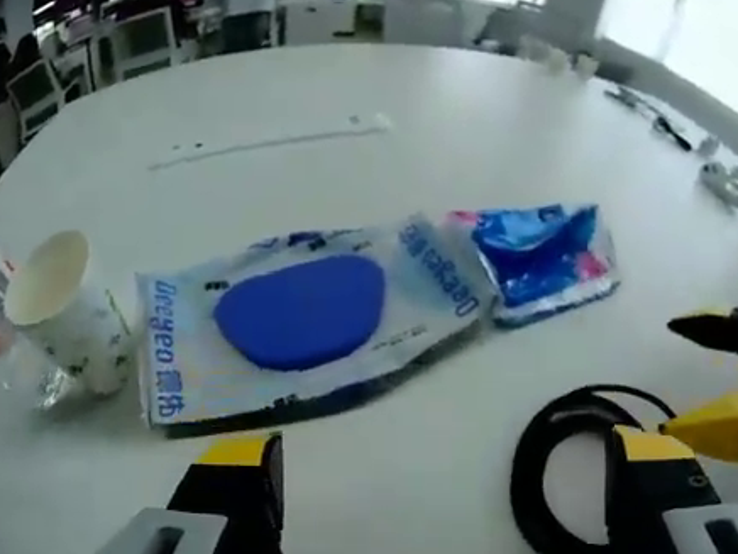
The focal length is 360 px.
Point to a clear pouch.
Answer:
(307,332)

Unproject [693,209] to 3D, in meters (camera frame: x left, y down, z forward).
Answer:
(-0.490, -0.111, 0.377)

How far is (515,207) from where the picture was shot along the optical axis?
1.038 ft

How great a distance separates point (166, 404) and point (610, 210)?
0.441 meters

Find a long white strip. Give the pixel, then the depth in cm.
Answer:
[261, 141], 38.4 cm

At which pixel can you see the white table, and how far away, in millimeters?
[363, 188], 321 millimeters

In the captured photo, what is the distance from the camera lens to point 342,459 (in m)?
0.162

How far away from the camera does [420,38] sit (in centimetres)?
161.3

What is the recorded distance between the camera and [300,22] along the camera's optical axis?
232.2 cm

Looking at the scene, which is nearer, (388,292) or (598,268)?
(388,292)

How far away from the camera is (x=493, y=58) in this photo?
872 mm

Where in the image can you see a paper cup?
(68, 317)

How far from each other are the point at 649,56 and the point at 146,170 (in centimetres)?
264.5

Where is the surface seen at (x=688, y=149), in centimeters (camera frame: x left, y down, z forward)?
(-81.5, -35.1, 61.8)

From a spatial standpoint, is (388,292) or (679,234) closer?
(388,292)

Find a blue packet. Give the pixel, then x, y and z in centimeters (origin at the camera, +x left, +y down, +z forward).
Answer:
[540,256], at (-12.9, -1.6, 24.9)

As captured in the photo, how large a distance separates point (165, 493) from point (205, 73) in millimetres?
766

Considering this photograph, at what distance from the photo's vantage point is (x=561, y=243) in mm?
251

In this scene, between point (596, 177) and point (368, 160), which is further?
point (596, 177)

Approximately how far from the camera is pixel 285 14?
2229 mm

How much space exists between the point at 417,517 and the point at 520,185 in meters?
0.327

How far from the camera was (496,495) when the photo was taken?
14.7 cm
